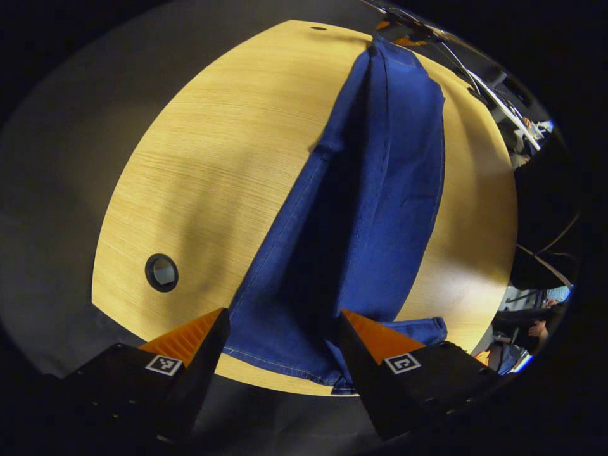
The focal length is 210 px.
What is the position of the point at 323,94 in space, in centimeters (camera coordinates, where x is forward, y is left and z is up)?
(21.9, -3.4, 20.6)

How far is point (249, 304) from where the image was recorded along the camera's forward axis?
0.18 m

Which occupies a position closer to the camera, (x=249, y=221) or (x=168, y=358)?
(x=168, y=358)

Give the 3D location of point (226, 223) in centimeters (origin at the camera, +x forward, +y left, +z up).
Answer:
(19.3, 7.8, 0.5)

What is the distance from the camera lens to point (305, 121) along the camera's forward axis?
21.1cm

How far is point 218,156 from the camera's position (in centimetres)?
19.9

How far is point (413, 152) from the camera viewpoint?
21.2 cm

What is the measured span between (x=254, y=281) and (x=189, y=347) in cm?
11.0

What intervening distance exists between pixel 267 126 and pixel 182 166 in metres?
0.11

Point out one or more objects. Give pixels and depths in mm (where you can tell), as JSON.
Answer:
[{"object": "blue jeans", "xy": [373, 209]}, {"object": "cuffs", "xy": [284, 358], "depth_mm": 176}, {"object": "round wooden table", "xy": [208, 158], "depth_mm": 198}]

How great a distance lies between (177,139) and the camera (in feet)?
0.65

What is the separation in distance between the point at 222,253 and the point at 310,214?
9.7 centimetres

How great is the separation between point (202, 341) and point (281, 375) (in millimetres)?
156

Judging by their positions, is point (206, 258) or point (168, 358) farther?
point (206, 258)

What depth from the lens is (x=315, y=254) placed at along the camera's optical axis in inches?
7.49

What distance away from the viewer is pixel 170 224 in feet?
0.62

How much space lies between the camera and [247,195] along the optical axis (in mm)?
197
